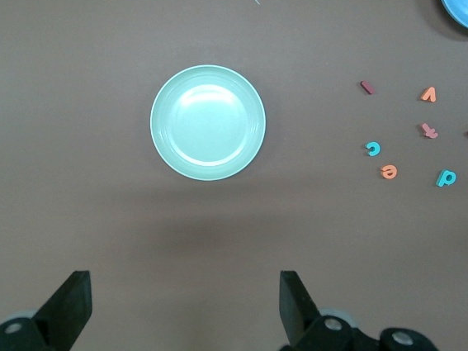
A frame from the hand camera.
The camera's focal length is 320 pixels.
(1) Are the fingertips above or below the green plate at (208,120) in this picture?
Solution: Below
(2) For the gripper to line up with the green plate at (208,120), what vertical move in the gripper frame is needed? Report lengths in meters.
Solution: 0.090 m up
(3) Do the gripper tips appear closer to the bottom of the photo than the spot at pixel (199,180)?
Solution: Yes
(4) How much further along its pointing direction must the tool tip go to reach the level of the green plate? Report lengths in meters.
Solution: About 0.409 m
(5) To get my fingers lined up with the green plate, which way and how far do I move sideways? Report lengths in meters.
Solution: 0.013 m to the right
